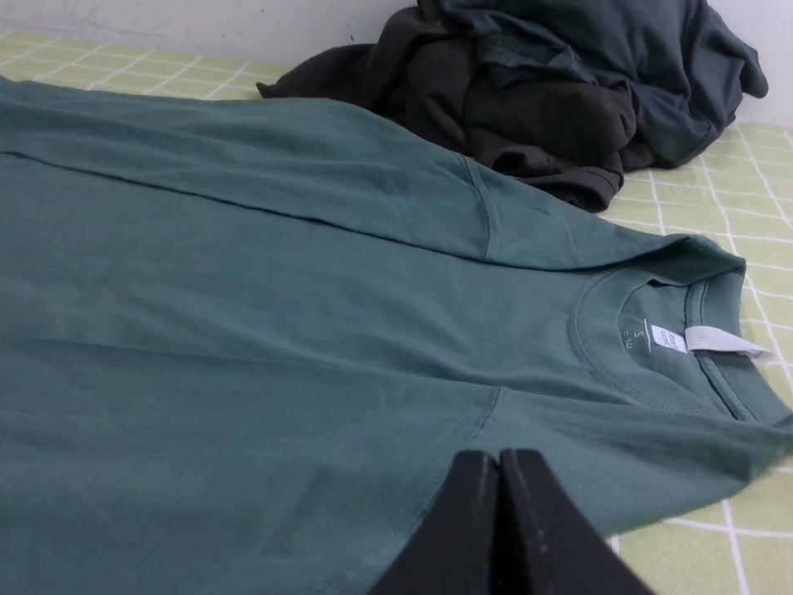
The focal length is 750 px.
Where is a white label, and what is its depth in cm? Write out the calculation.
Position in the image: (706, 337)
Edge pixels: (685, 335), (773, 354)
Span in pixels = √((773 - 685)² + (354 - 335)²) = 90 px
Actual span ≈ 4.7 cm
Depth = focal length · actual span / span in pixels = 750 · 4.7 / 90 = 39.2 cm
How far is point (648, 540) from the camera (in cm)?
29.8
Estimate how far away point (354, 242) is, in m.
0.47
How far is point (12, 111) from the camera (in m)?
0.54
